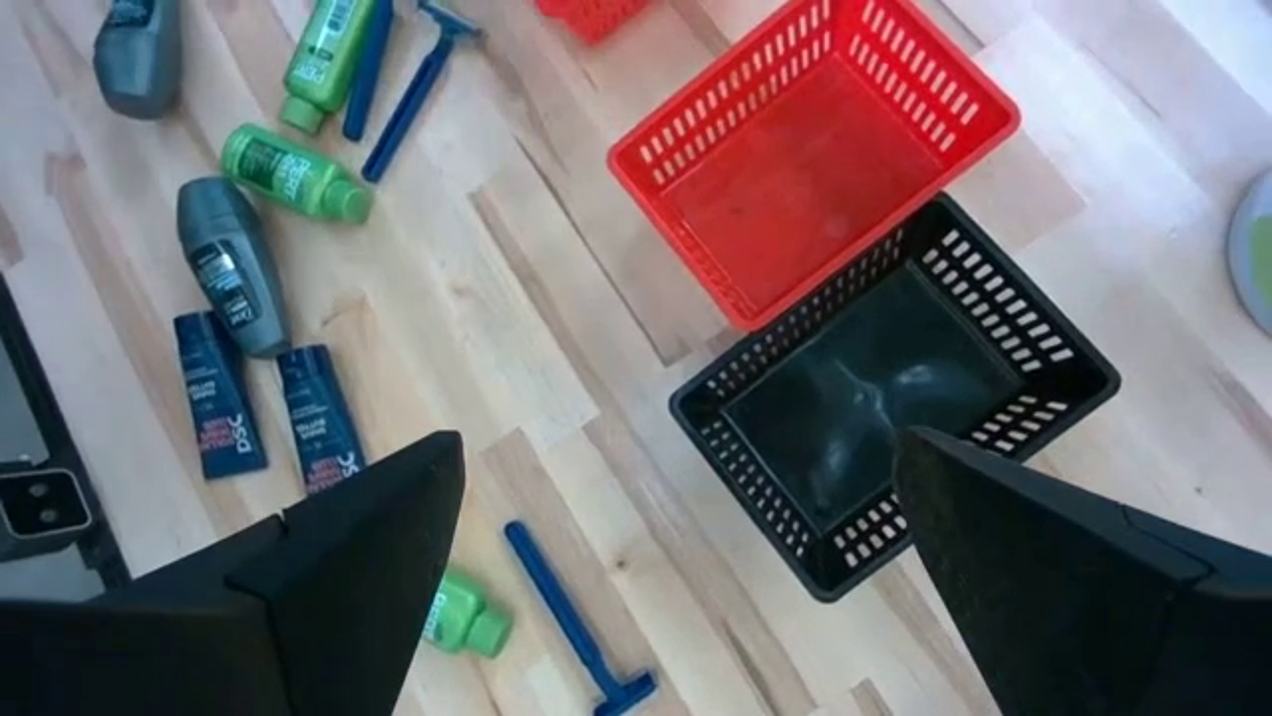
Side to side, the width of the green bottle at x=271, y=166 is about 3.5 cm.
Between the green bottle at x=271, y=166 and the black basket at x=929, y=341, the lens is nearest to the black basket.
